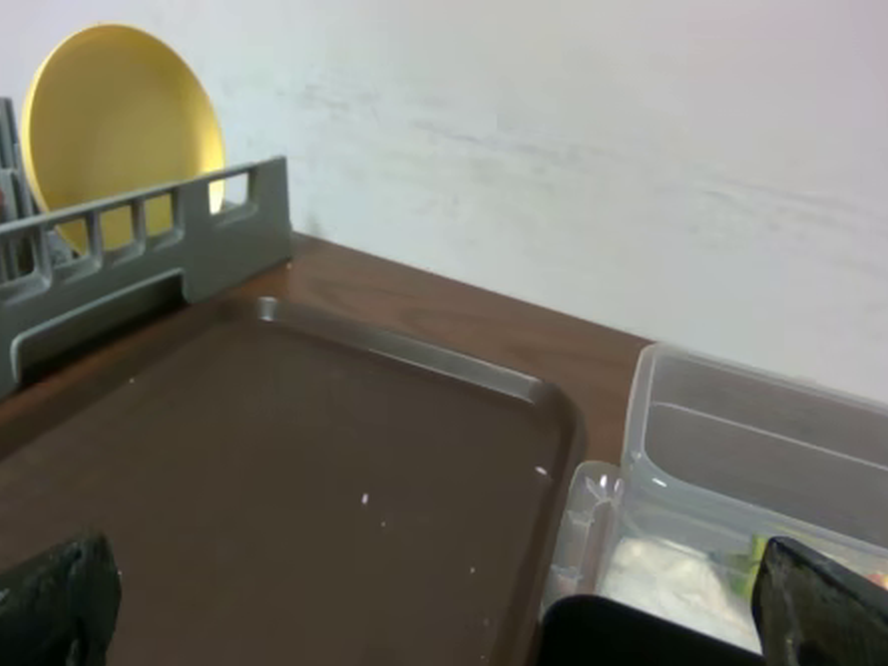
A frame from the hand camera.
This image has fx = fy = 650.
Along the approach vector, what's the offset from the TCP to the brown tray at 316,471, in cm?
24.1 cm

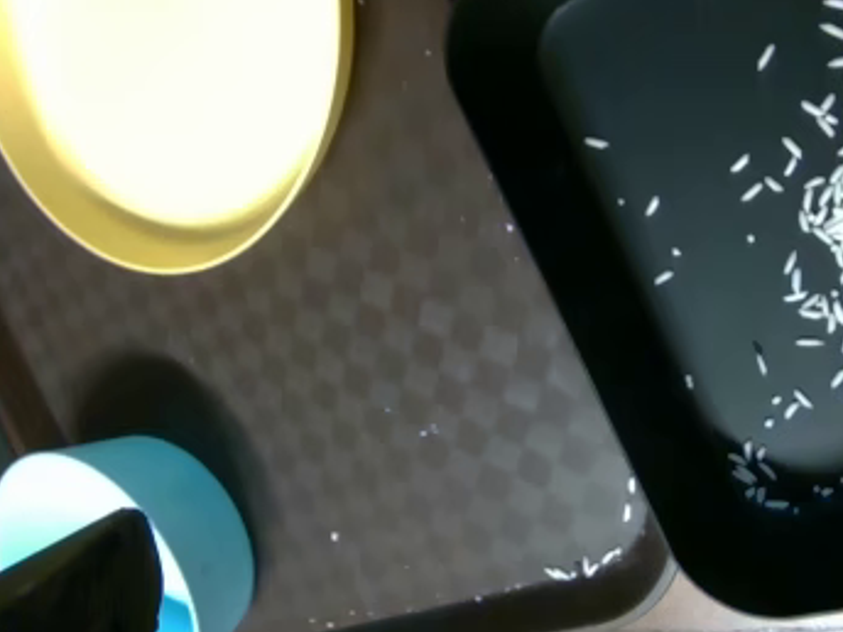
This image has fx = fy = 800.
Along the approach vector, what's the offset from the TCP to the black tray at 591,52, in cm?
16.9 cm

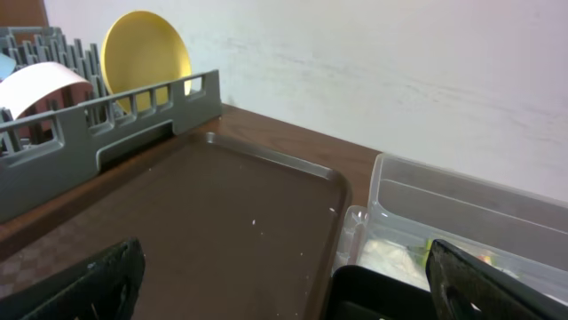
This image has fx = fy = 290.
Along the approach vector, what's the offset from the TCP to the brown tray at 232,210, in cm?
24.1 cm

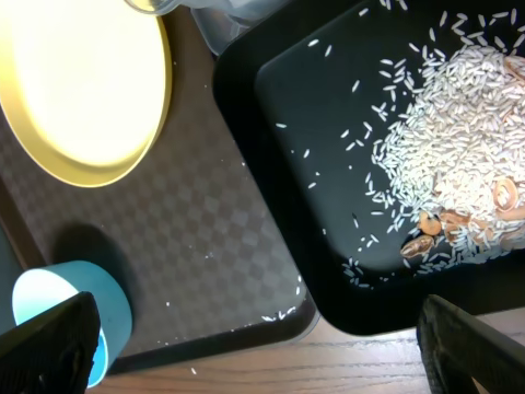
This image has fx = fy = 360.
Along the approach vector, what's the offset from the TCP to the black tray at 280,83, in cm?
16.9 cm

